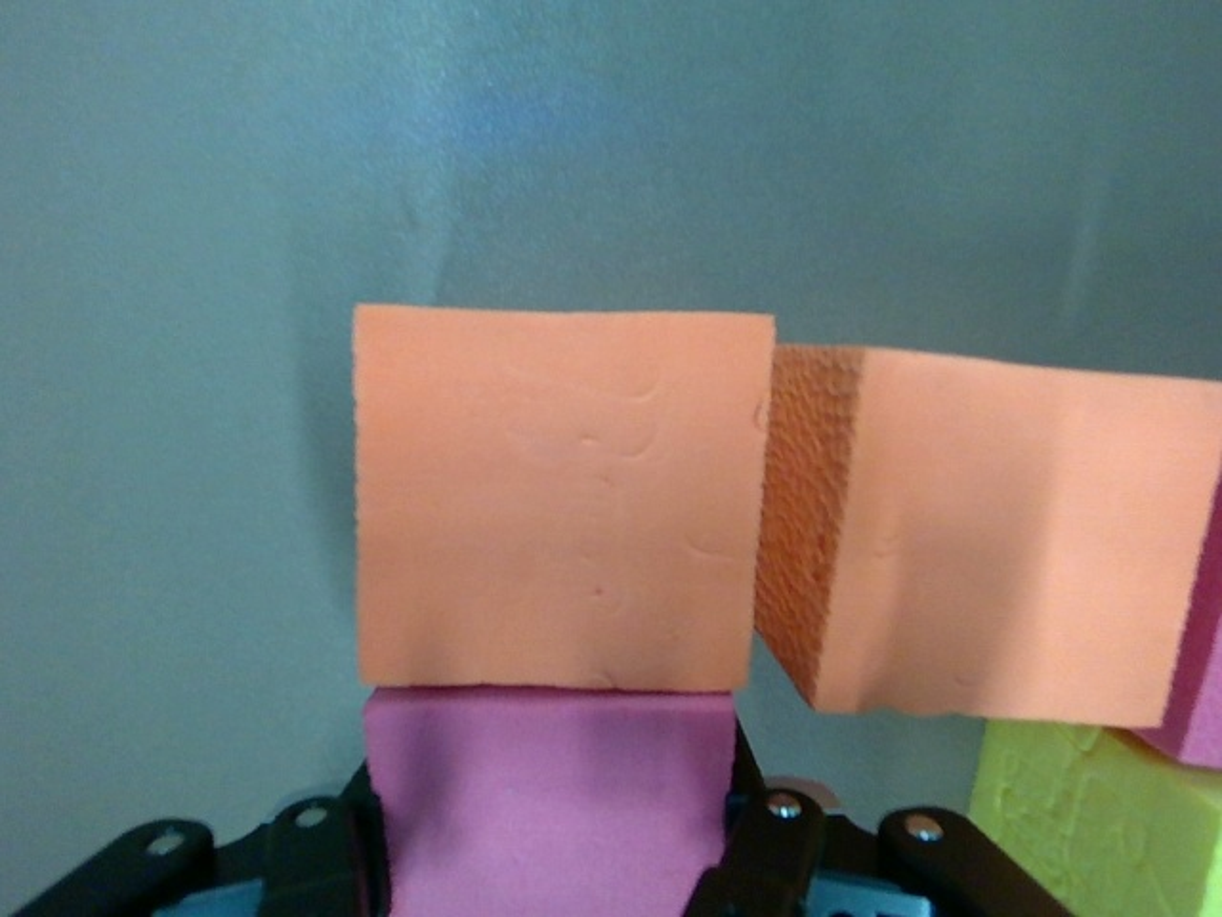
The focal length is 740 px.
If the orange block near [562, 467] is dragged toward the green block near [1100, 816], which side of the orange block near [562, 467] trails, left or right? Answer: Left.
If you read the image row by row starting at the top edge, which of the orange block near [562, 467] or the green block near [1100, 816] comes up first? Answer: The orange block.
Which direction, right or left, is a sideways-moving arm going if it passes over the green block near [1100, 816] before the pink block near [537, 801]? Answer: Left.
